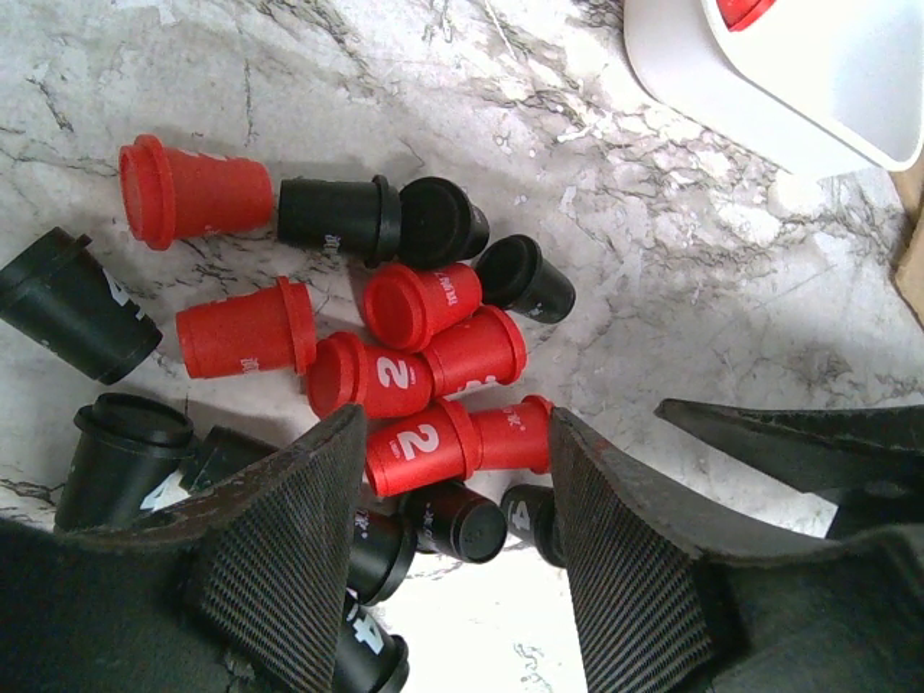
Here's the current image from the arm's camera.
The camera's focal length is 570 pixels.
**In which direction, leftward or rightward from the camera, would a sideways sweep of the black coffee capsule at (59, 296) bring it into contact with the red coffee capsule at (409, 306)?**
Rightward

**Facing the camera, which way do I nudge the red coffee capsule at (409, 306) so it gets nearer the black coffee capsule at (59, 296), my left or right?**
Right

